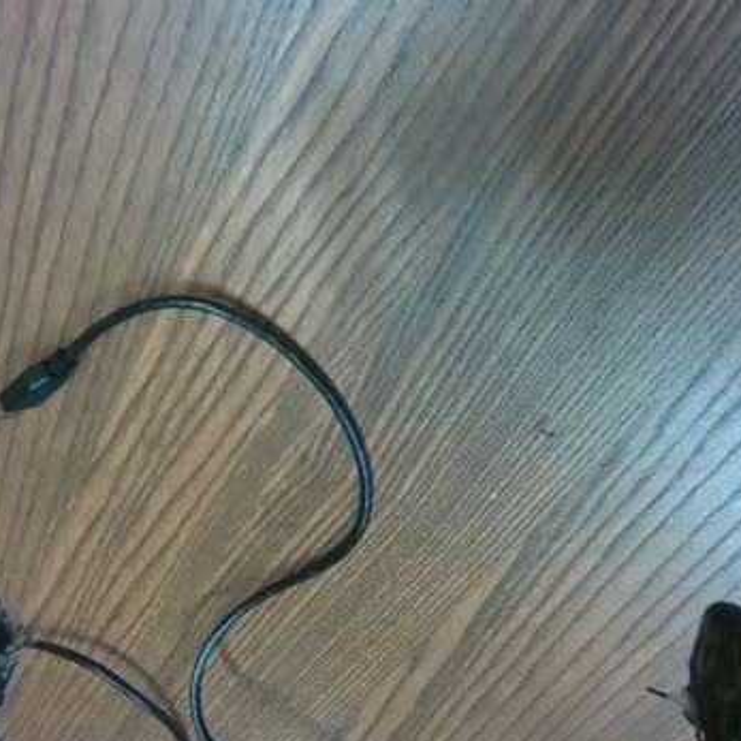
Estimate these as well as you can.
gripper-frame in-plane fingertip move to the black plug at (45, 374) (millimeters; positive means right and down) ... (-127, 41)
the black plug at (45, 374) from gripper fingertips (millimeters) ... 224
